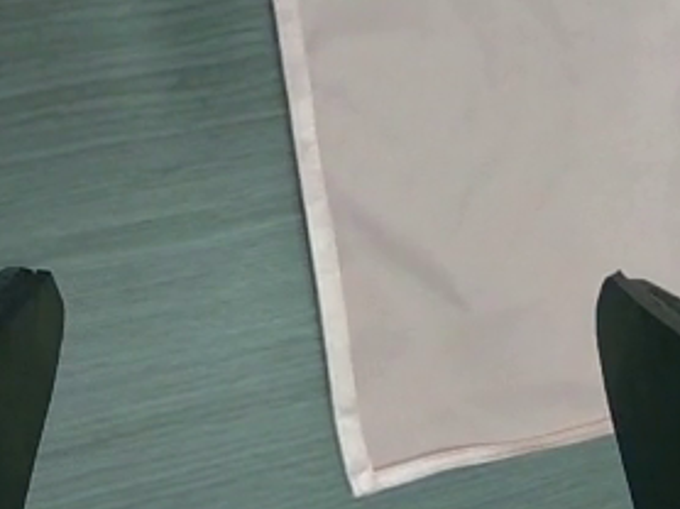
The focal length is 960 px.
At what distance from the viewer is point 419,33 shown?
0.313 m

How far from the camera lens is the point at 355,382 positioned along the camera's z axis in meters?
0.339

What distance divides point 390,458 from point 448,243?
8.0cm

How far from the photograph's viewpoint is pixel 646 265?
0.357 meters

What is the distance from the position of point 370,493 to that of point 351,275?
0.268 ft

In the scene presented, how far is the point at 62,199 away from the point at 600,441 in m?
0.217

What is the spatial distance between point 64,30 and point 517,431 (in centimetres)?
21.3

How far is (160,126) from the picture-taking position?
0.986ft

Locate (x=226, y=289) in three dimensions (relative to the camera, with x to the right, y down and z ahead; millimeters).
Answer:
(-37, 11, 319)

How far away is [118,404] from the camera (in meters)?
0.320

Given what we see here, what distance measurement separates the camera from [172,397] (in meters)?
0.324

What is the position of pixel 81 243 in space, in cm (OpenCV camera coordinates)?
(-8.1, -0.4, 30.4)

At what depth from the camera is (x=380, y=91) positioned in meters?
0.315

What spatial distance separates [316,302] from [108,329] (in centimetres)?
6.9

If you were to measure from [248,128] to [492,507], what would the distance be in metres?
0.170

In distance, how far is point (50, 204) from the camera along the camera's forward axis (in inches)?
11.74

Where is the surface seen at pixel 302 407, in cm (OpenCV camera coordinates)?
(-1.3, 5.2, 33.6)

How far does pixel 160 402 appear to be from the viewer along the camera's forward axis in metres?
0.323
